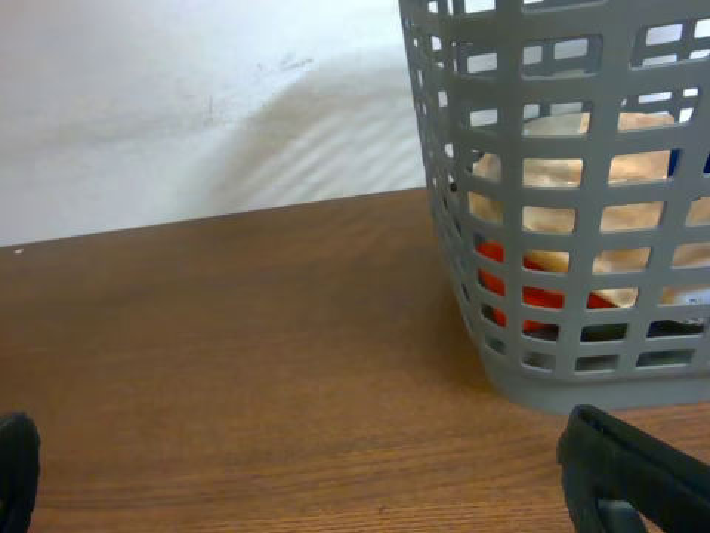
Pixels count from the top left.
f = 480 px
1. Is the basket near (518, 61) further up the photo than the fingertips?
Yes.
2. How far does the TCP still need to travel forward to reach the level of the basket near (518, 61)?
12.5 centimeters ahead.
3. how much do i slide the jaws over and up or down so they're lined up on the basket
Just 7.5 centimeters right and 6.3 centimeters up.
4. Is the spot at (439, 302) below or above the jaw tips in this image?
In the image, the spot at (439, 302) is above the jaw tips.
